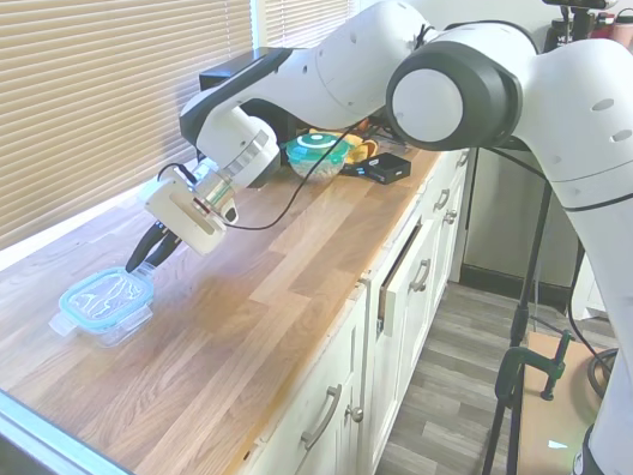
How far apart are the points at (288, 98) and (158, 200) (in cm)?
29.1
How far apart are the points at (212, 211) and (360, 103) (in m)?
0.387
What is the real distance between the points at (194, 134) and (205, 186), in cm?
11.4
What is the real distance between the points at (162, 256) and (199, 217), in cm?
9.4
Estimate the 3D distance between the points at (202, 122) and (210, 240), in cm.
26.1
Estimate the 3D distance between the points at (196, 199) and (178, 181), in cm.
5.3
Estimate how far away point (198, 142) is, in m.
0.743
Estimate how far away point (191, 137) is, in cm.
74.1
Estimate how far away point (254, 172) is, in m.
0.750
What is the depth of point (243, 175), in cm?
75.6
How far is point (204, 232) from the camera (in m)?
0.874
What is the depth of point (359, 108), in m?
0.579
